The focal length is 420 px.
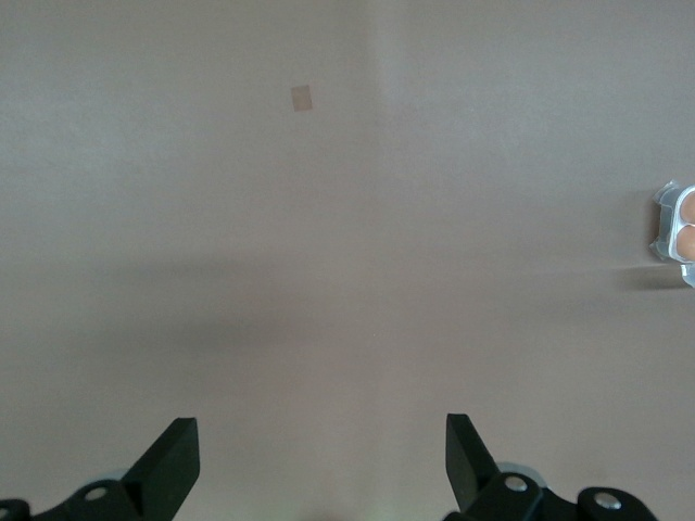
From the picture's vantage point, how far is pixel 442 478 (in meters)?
0.650

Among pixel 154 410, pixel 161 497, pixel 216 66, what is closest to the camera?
pixel 161 497

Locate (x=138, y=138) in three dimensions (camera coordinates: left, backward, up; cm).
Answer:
(27.5, -54.1, 16.4)

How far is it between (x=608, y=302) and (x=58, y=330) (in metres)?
0.785

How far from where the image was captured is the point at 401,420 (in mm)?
629

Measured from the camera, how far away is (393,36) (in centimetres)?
51.8

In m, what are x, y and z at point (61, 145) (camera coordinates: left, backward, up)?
(0.376, -0.542, 0.155)

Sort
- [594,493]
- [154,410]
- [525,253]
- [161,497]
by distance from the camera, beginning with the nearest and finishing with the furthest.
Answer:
[594,493] → [161,497] → [525,253] → [154,410]

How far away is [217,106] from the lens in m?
0.533

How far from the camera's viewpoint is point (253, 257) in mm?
576

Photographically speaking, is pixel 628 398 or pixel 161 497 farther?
pixel 628 398

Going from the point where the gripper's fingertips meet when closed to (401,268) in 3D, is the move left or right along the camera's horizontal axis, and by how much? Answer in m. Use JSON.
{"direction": "right", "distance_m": 0.080}

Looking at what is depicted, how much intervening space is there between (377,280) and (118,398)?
0.420 meters

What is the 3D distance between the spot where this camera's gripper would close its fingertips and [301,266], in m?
0.423

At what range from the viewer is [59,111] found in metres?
0.533

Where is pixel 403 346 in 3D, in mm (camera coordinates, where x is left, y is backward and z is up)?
(-75, -605, -117)

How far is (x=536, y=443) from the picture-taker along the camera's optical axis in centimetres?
63.9

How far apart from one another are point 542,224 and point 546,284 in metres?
0.087

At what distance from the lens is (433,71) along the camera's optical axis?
52.7cm

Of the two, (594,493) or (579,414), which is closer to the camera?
(594,493)

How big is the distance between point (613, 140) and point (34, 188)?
0.766m

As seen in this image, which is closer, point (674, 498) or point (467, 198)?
point (467, 198)

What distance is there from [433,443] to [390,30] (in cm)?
57.9

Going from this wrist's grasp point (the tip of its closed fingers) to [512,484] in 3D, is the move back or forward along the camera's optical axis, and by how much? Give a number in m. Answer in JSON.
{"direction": "back", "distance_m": 0.062}

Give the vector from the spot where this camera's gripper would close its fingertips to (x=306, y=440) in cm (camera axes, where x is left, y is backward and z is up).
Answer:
(5.6, -47.1, -20.3)

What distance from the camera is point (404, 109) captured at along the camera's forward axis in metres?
0.536

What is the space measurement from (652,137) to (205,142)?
0.582 metres
